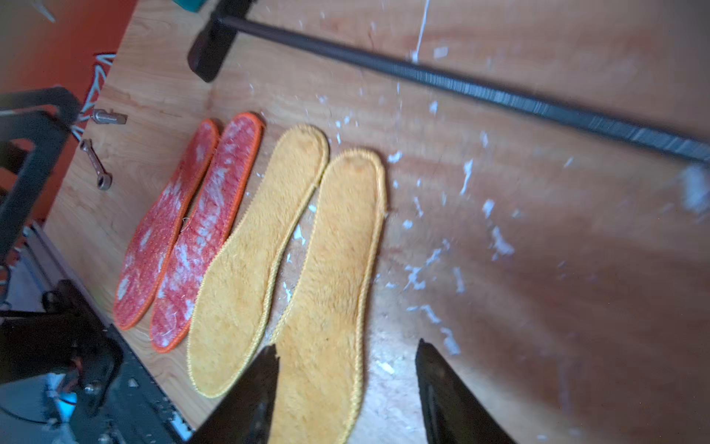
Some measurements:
Query: Work out how far the mustard yellow insole at (x=233, y=306) is from the camera's viewpoint. I need it in centimeters. Round it. Return JSON.
Result: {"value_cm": 22}
Query: You're trying to reach the mustard yellow insole at (x=233, y=306). Move left or right? Return JSON.
Result: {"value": "left"}
